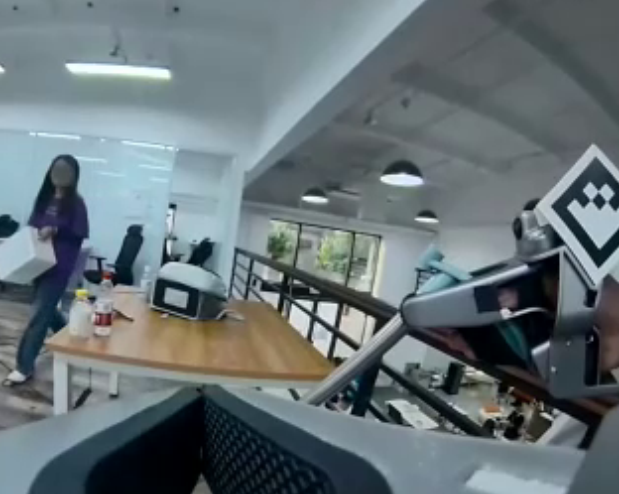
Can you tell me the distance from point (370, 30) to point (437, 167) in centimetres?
596.6

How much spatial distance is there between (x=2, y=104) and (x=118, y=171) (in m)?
2.393

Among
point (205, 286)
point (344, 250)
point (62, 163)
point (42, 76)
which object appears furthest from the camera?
point (344, 250)

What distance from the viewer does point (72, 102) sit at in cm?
323.0

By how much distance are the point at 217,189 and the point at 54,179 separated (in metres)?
3.420

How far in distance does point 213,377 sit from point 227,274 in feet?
12.308

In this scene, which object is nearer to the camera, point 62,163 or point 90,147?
point 62,163

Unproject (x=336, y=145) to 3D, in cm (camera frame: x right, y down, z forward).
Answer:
(60.3, -204.3, 614.4)

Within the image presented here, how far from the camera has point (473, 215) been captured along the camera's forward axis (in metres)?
7.324

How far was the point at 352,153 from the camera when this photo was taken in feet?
21.331

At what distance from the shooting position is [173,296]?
128.8cm

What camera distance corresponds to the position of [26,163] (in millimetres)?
2978

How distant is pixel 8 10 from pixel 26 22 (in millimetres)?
376

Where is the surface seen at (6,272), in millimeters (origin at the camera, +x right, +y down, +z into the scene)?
(-1770, 183, 1192)

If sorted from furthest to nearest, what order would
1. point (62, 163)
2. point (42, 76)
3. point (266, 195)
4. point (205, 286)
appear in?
point (266, 195) > point (42, 76) > point (62, 163) > point (205, 286)

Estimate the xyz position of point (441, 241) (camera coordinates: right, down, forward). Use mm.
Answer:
(3558, -143, 8349)

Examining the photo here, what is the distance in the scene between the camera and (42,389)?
1.309 meters

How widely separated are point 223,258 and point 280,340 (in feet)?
11.256

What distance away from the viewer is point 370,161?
687.1cm

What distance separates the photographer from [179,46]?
3.198 meters

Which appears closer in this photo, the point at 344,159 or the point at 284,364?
the point at 284,364

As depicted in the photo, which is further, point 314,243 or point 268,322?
point 314,243

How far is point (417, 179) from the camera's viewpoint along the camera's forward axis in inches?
149.19
